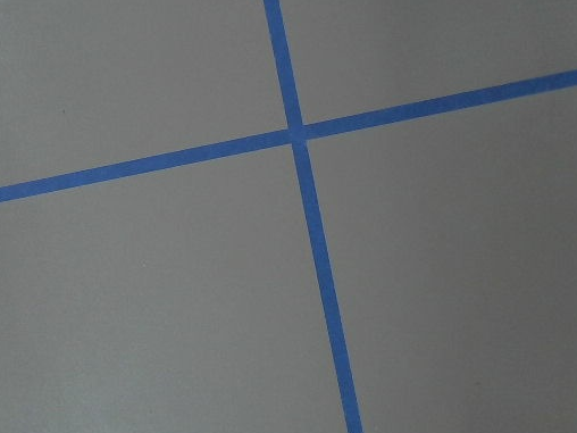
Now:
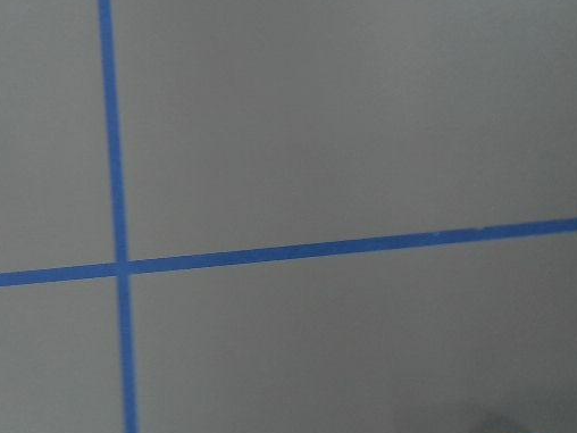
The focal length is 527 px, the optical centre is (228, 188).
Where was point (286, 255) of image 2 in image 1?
[490, 97]
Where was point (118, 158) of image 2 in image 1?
[279, 7]
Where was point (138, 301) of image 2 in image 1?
[319, 169]
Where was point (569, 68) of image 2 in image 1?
out of view
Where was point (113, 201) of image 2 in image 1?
[278, 59]
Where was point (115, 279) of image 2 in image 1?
[290, 146]
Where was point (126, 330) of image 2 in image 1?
[309, 202]
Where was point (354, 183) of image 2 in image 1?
[567, 3]
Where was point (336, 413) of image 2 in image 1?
[560, 269]
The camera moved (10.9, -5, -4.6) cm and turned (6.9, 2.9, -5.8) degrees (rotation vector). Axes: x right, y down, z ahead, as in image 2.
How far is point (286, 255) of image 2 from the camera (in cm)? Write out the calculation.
In image 1: (490, 97)
Lens distortion: small
Without the rotation = (490, 97) rotated by (-6.9, -2.9, 5.8) degrees = (459, 187)
Parallax in x = 459 - 286 = 173 px
Pixels from centre = 459 - 228 = 231 px
Depth = (focal length × move right - pixels from centre × move ahead) / parallax = (527 × 10.9 - 231 × (-4.6)) / 173 = (5744.3 - (-1062.6)) / 173 = 6806.9 / 173 = 39.3 cm
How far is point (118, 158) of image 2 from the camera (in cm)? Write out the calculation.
In image 1: (279, 7)
Lens distortion: small
Without the rotation = (279, 7) rotated by (-6.9, -2.9, 5.8) degrees = (265, 80)
Parallax in x = 265 - 118 = 147 px
Pixels from centre = 265 - 228 = 37 px
Depth = (focal length × move right - pixels from centre × move ahead) / parallax = (527 × 10.9 - 37 × (-4.6)) / 147 = (5744.3 - (-170.2)) / 147 = 5914.5 / 147 = 40.2 cm
